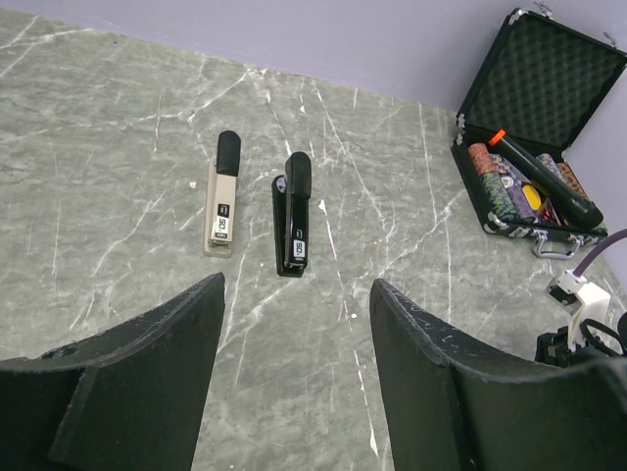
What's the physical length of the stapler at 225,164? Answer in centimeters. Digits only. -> 15.3
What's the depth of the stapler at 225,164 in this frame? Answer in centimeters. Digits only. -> 44.6
